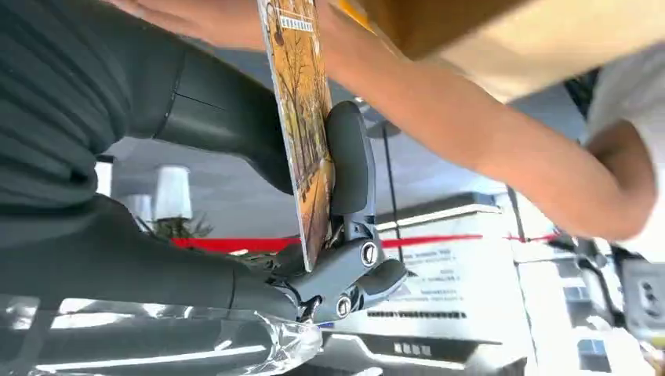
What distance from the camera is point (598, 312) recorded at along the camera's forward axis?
5.312 ft

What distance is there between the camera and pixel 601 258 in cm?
165.6

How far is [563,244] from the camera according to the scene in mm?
3096

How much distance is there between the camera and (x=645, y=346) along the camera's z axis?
1.388 m

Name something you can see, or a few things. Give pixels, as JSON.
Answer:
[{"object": "thin yellow-printed card", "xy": [302, 133]}]

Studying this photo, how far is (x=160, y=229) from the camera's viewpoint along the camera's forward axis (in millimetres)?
2876
